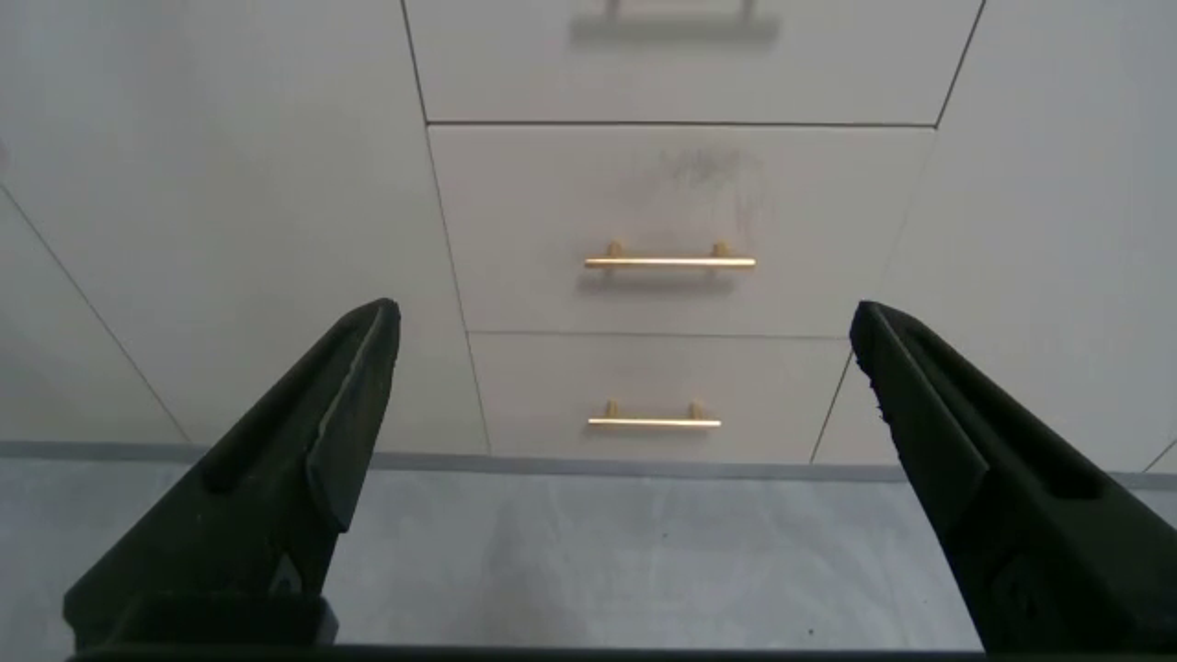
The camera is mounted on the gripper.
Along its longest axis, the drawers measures 393 mm.
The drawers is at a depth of 530 mm.
